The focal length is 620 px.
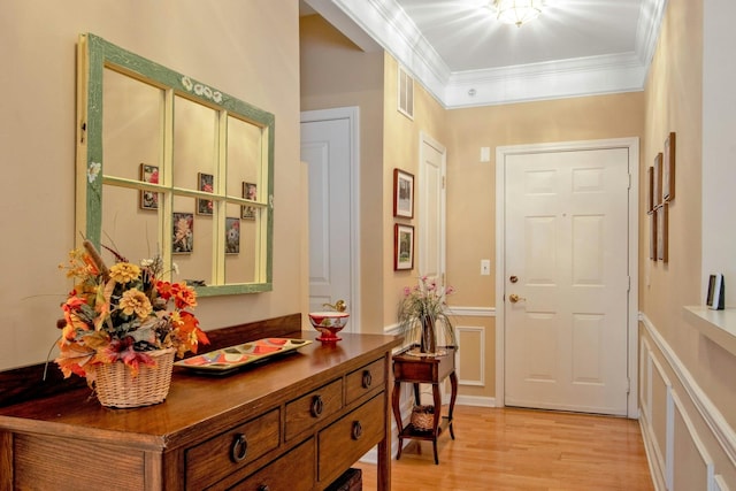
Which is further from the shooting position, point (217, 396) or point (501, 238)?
point (501, 238)

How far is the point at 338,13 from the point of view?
310cm

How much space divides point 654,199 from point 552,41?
52.3 inches

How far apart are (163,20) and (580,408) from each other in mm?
4036

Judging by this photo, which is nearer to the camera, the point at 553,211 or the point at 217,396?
the point at 217,396

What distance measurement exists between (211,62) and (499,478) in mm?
2608

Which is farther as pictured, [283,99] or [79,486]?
[283,99]

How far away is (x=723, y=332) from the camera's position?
1.43 meters

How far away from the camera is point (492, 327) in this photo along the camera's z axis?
485 cm

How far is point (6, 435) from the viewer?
1.22m

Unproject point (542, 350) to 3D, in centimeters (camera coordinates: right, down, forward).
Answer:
(133, 80, 473)

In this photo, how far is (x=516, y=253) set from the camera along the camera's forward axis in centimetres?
481

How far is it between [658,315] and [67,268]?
3.03 m

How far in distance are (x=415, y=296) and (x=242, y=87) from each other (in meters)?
2.13

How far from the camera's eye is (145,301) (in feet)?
4.01

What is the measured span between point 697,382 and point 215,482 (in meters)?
1.63

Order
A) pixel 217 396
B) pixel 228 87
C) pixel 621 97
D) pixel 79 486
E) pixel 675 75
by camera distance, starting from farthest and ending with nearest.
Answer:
pixel 621 97 > pixel 675 75 > pixel 228 87 > pixel 217 396 > pixel 79 486

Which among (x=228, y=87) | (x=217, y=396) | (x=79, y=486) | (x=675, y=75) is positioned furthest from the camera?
(x=675, y=75)

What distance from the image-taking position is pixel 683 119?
7.96ft

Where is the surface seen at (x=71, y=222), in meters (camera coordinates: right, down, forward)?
(-0.70, -0.05, 1.46)

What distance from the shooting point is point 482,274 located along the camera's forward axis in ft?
16.0

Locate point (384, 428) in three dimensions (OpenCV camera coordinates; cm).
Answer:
(6, 67, 227)

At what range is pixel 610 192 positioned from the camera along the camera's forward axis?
4578 mm
